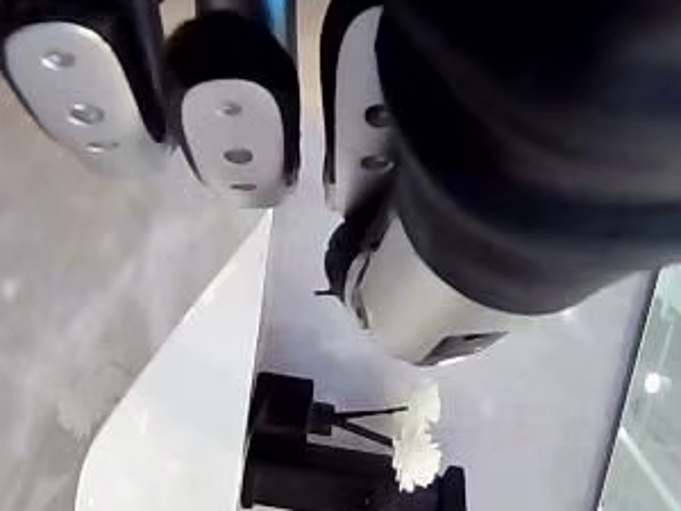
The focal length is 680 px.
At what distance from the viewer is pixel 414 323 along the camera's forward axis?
0.106m

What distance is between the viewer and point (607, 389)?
640 mm

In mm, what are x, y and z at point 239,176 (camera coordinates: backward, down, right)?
(-115, -13, -17)

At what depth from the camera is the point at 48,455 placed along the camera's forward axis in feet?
0.390

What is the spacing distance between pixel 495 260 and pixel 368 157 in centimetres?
3.6

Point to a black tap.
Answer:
(357, 496)

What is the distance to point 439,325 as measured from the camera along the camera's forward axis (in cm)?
10.2

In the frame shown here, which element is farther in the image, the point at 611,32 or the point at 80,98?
the point at 80,98

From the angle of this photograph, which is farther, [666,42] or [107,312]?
[107,312]

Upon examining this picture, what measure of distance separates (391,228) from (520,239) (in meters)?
0.031

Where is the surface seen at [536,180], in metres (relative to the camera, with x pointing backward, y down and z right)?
(-0.061, -0.007, 0.018)

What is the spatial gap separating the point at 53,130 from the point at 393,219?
2.06 inches

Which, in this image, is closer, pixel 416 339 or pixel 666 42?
pixel 666 42

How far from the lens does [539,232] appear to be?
0.066 metres

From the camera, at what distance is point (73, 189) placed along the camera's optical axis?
0.111 meters

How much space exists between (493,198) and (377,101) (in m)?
0.035

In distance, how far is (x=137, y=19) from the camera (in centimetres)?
9.3

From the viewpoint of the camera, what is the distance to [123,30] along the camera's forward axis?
0.292 ft
